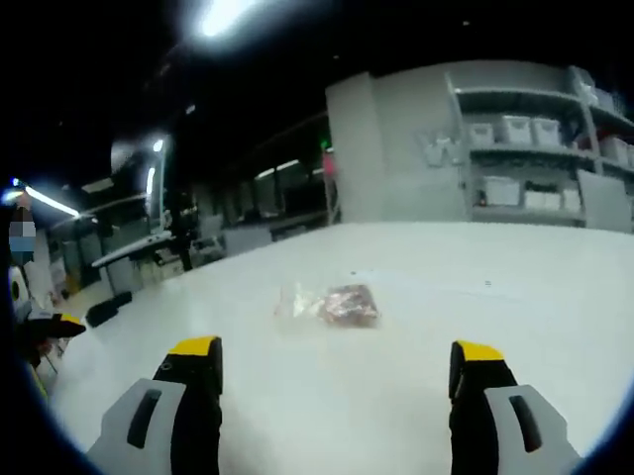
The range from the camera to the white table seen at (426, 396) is 0.112m.
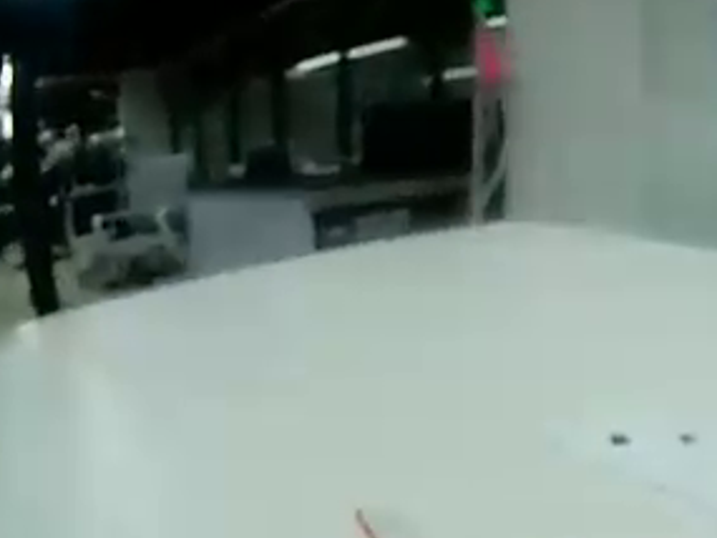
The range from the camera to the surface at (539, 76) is 2.302m.
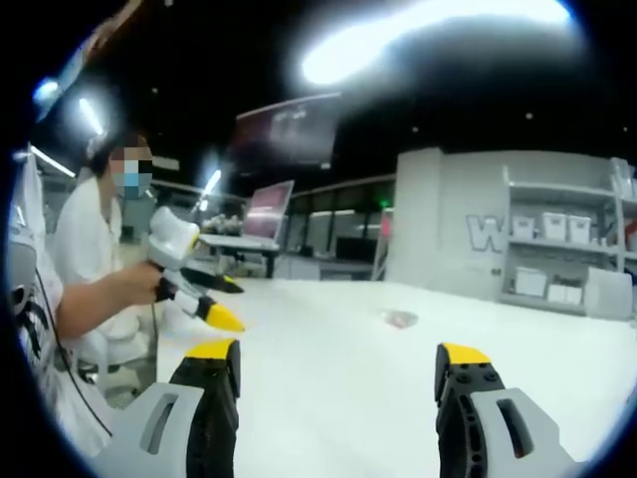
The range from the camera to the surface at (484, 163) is 2.087m.
